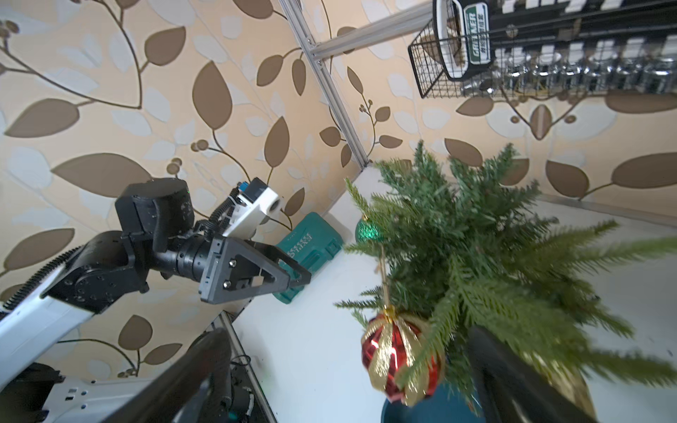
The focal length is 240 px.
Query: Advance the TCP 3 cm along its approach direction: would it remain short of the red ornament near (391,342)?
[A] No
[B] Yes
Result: B
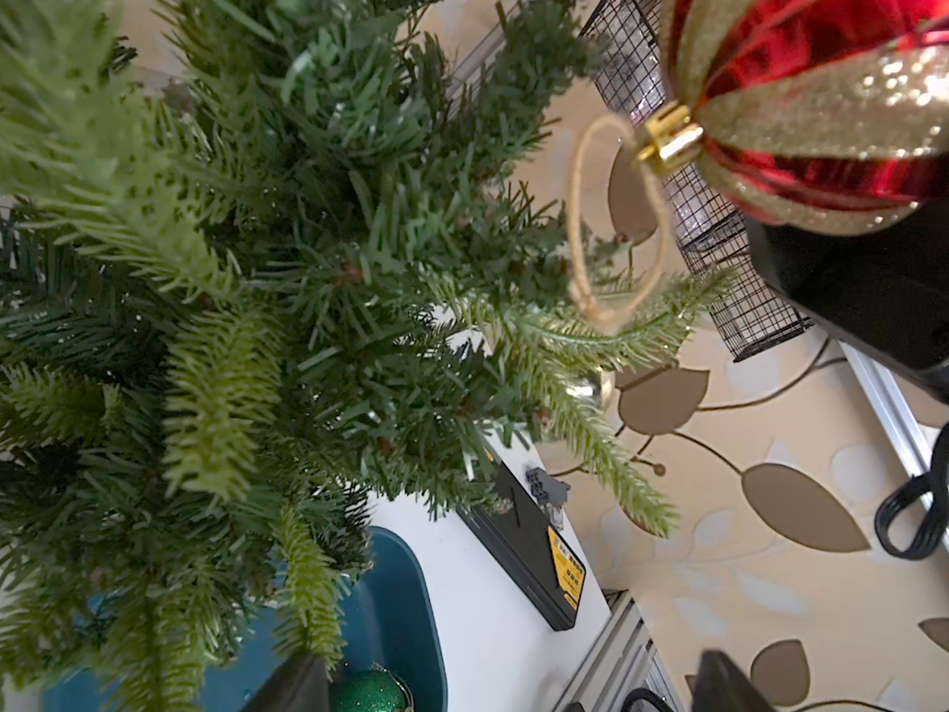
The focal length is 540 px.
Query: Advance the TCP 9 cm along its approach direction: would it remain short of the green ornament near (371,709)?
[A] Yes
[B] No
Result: A
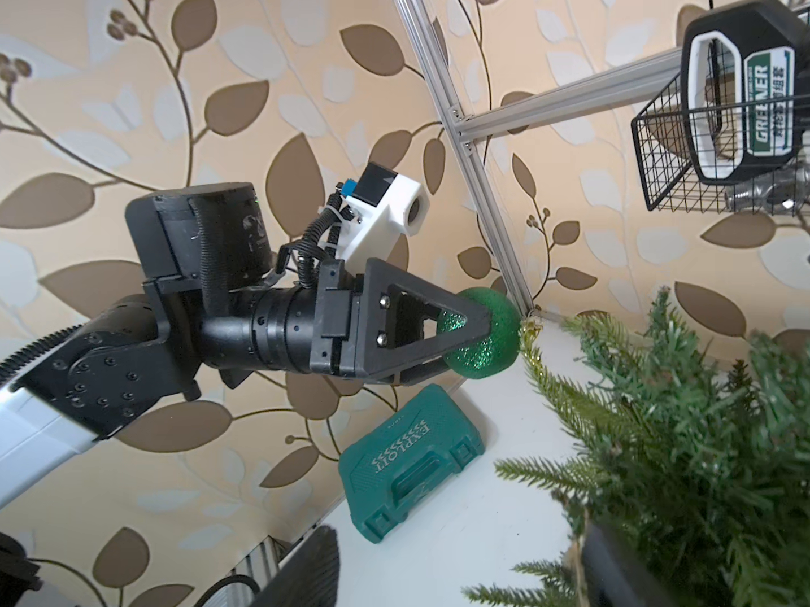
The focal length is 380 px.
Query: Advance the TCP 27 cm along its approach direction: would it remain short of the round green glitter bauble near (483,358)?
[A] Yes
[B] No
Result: B
